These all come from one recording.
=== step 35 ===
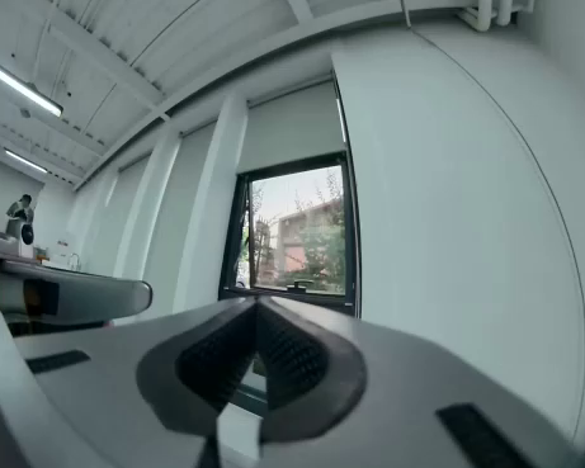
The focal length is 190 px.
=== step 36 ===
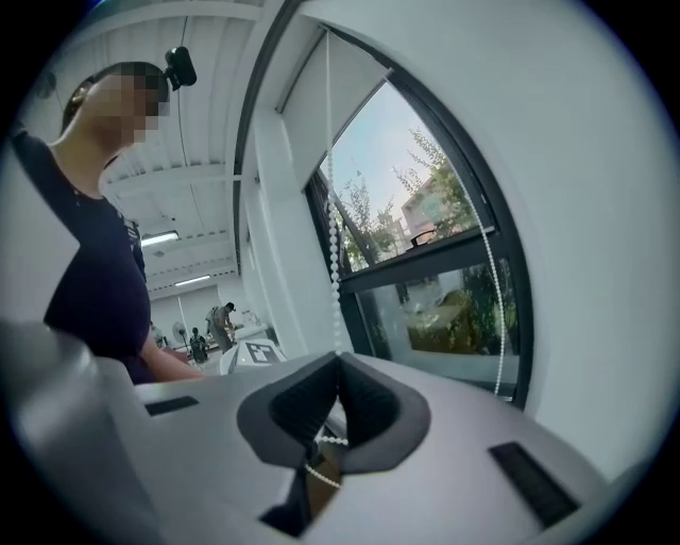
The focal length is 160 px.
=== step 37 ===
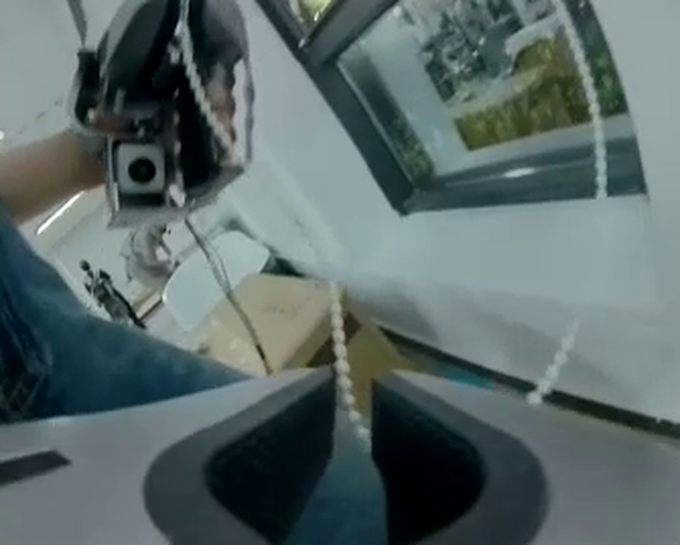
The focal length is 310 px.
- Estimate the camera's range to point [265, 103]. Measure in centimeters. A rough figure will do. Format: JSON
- {"answer_cm": 75}
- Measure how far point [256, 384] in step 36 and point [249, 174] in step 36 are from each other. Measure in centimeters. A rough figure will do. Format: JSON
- {"answer_cm": 218}
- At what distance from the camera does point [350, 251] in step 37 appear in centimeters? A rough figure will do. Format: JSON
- {"answer_cm": 95}
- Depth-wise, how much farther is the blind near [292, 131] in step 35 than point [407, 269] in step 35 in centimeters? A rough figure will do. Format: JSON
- {"answer_cm": 58}
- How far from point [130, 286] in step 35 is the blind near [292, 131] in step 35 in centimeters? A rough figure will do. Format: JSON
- {"answer_cm": 125}
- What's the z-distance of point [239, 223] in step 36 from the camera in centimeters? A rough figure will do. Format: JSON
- {"answer_cm": 254}
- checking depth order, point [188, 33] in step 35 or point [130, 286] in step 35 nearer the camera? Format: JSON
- {"answer": "point [130, 286] in step 35"}
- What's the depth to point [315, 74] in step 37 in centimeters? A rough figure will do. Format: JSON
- {"answer_cm": 81}
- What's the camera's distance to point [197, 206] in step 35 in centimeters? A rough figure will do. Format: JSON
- {"answer_cm": 96}
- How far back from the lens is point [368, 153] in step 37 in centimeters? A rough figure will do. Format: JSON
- {"answer_cm": 94}
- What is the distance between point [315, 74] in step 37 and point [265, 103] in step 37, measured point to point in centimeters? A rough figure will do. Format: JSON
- {"answer_cm": 20}
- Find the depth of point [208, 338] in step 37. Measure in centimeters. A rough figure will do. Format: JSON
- {"answer_cm": 98}
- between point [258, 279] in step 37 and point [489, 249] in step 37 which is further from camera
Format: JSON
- {"answer": "point [258, 279] in step 37"}
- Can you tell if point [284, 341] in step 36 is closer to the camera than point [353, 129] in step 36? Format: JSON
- {"answer": false}
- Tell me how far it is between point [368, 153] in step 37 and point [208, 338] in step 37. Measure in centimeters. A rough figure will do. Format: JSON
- {"answer_cm": 81}
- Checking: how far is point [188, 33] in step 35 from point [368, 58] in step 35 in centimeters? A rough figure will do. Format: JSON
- {"answer_cm": 140}
